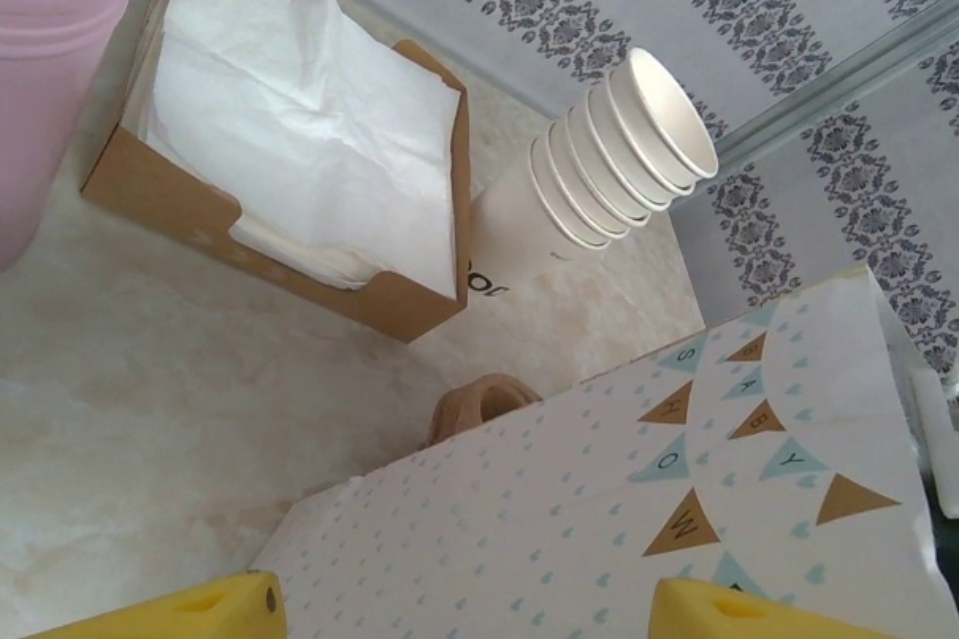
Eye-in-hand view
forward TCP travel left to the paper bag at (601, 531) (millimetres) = 42
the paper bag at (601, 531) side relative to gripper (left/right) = right
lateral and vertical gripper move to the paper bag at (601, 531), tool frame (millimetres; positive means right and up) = [30, -21]
